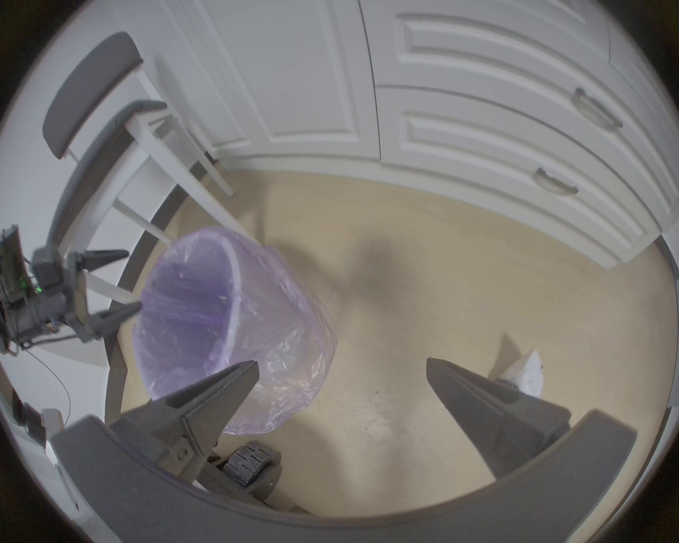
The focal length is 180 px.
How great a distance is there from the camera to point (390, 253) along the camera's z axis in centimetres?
40.3

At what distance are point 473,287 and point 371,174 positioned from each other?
0.392m

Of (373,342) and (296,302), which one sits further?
(373,342)

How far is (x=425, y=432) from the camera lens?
0.809ft

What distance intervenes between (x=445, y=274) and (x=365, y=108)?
15.39 inches

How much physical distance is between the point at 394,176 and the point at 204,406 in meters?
0.542

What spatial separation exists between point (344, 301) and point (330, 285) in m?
0.050

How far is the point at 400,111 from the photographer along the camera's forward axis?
0.910ft

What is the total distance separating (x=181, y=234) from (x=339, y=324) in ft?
2.633

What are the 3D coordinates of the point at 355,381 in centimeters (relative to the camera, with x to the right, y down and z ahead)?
(3.0, 20.9, 31.6)

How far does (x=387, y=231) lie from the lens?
0.428 metres

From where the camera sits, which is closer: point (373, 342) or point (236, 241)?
point (236, 241)

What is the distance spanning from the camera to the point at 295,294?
0.680 ft

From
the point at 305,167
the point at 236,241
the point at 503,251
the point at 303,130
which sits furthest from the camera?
the point at 305,167

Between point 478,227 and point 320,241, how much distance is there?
0.398 meters

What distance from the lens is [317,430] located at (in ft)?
0.941

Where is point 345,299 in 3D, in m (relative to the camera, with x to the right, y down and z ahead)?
(0.013, 0.060, 0.386)

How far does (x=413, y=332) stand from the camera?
1.075ft

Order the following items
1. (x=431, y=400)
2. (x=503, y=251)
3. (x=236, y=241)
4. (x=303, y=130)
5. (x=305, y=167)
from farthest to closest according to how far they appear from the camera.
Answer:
(x=305, y=167) → (x=303, y=130) → (x=503, y=251) → (x=431, y=400) → (x=236, y=241)

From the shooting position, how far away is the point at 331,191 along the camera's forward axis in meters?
0.523

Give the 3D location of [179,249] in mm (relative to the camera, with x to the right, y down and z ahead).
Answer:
(-235, -33, 216)

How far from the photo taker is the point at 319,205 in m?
0.510

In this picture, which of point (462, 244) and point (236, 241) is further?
point (462, 244)
